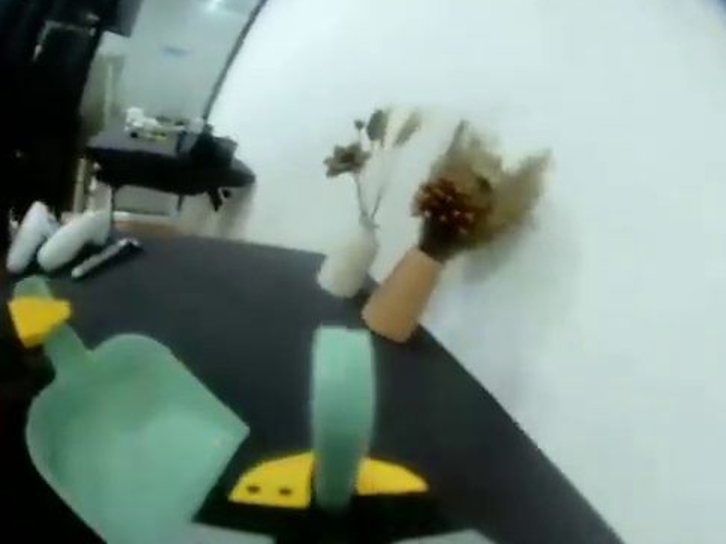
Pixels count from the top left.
[request] Pixel 289,360 and pixel 217,271: which of them is farther from the lens?
[reply] pixel 217,271
[request] Pixel 383,102 — depth, in centimeters? Round it. Just the number.
[reply] 72
[request] What distance is pixel 169,109 from the camera at, in centimeters? Round it. Just the number.
[reply] 166
[request] What depth does the camera see pixel 162,499 at, in centimeters? Round it. Just the number.
[reply] 12
[request] Is pixel 94,230 less than 12 centimeters out from the lens? Write 1 for yes and 0 for no.
[reply] 0
